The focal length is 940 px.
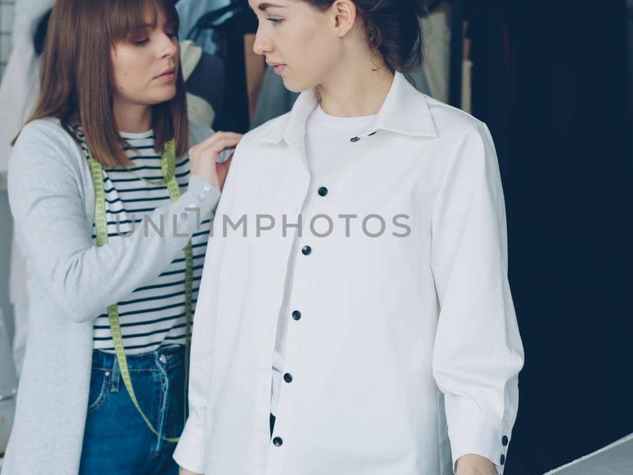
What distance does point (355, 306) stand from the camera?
1222 mm

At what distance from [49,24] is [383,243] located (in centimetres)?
80

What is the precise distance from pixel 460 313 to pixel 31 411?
2.56ft

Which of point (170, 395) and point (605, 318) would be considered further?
point (605, 318)

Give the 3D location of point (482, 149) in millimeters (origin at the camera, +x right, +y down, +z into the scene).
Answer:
(208, -111, 1201)

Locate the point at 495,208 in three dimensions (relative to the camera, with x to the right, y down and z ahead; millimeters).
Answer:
(223, -37, 1191)

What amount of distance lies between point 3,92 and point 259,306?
58.3 inches

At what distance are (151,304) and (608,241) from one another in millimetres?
1348

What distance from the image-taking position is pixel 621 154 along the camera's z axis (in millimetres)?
2426

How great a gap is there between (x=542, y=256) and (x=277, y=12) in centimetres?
143

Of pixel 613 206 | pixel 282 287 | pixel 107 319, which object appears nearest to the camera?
pixel 282 287

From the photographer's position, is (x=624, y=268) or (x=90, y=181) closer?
(x=90, y=181)

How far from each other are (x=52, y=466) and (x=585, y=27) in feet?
5.55

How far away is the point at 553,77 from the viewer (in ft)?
8.06

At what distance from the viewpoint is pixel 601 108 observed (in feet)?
7.96

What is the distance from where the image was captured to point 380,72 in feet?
4.38

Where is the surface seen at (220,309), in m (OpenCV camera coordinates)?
(-0.14, 0.10, 1.36)

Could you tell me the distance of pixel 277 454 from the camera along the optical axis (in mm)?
1266

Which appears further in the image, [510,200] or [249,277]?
[510,200]

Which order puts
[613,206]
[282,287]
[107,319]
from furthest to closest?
[613,206] → [107,319] → [282,287]

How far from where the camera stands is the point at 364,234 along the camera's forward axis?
4.04ft

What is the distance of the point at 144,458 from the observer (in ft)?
5.24

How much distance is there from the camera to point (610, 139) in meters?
2.43
